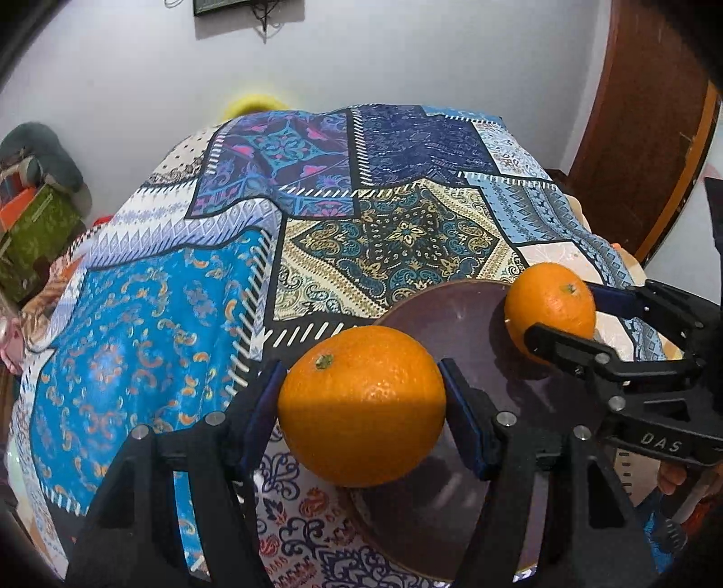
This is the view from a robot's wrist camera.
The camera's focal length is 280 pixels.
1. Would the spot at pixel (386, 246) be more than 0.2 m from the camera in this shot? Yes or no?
yes
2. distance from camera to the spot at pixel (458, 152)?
approximately 0.349 m
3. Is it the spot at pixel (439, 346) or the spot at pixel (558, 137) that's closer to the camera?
the spot at pixel (439, 346)
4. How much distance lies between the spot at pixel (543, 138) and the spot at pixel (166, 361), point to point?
approximately 2.083 m
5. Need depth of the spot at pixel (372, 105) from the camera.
approximately 0.433 m
